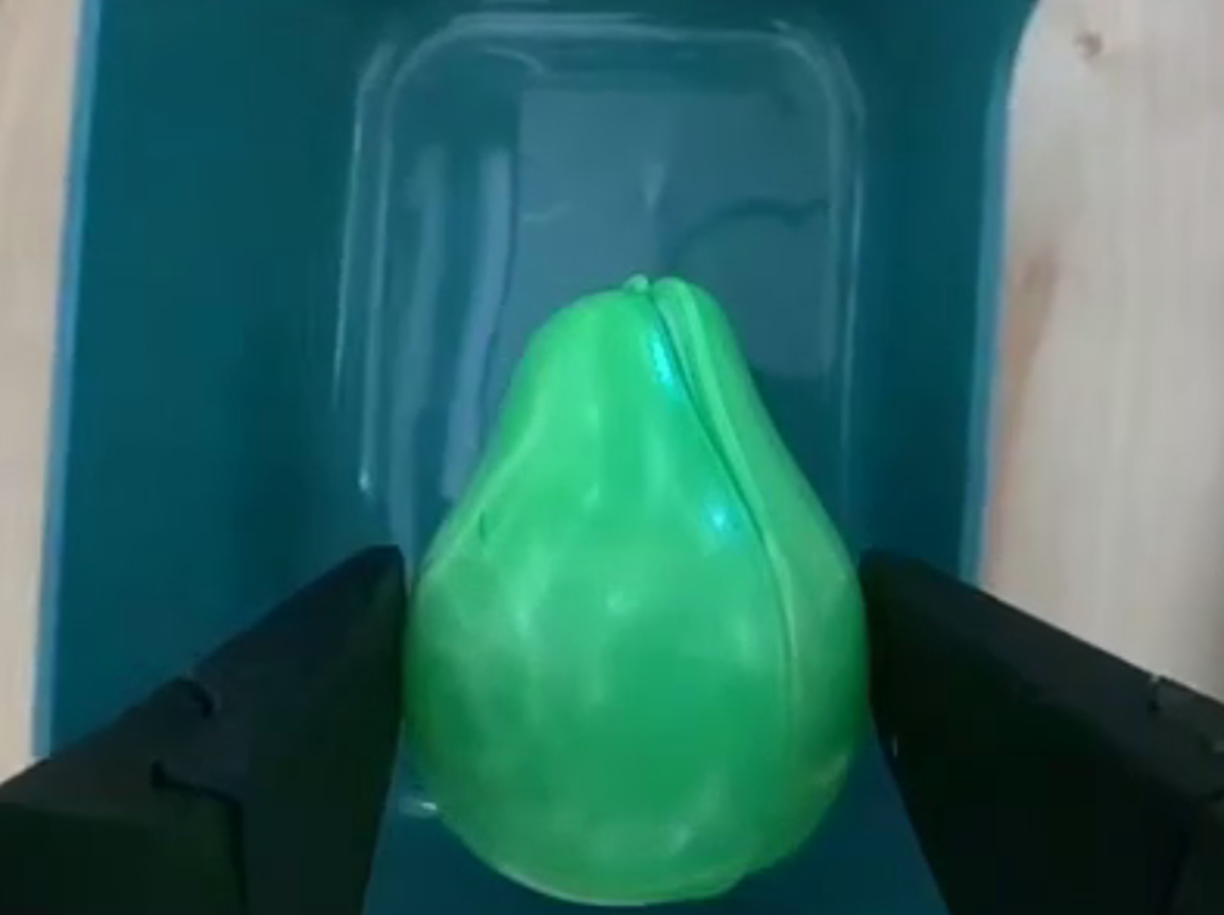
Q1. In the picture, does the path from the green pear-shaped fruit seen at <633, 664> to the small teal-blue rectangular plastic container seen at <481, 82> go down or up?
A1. up

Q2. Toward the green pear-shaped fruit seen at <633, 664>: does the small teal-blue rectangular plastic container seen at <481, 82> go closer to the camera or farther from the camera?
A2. closer

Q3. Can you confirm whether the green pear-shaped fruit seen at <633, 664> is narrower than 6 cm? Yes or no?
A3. Yes

